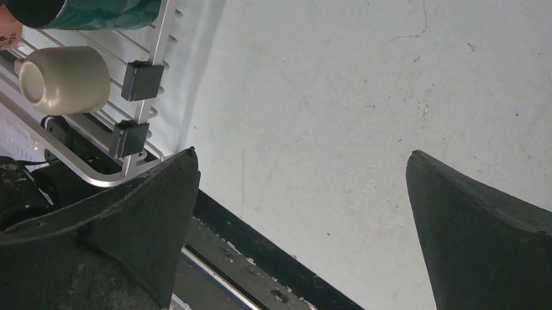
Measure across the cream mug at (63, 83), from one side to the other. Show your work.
Actual span: about 6.0 cm
Edge pixels: (60, 47), (66, 113)
Apparent span = sqrt((66 - 60)^2 + (113 - 47)^2) = 66 px
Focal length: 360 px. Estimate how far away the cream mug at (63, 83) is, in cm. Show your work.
Depth = focal length * actual span / apparent span = 360 * 6.0 / 66 = 32.7 cm
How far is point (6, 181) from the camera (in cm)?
35.0
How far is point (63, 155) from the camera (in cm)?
32.4
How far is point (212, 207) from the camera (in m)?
0.389
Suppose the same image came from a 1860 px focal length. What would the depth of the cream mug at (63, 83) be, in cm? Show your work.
Depth = focal length * actual span / apparent span = 1860 * 6.0 / 66 = 169.1 cm
